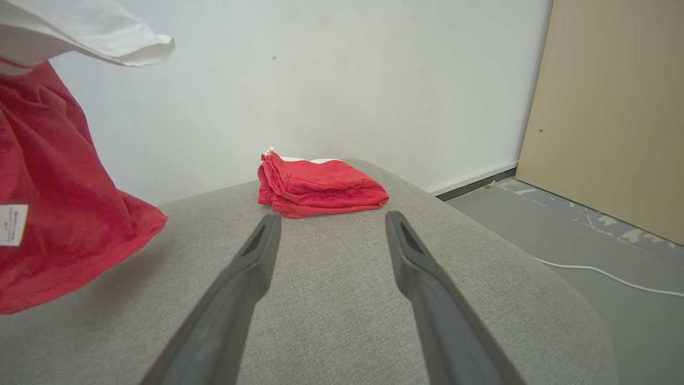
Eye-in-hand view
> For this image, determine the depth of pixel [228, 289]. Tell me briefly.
Roughly 7.4 cm from the viewpoint.
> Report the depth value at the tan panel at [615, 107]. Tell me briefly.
Approximately 72.4 cm.
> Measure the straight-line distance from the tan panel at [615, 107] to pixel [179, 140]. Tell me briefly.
Straight line: 115.9 cm.
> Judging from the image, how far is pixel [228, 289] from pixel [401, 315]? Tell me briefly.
I'd say 18.7 cm.
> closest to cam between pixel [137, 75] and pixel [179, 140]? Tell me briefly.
Pixel [137, 75] is closer to the camera.
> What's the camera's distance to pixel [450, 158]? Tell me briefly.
Estimated at 90.5 cm.
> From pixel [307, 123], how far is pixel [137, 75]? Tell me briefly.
My estimate is 34.9 cm.
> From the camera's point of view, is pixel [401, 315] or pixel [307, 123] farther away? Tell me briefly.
I'd go with pixel [307, 123].
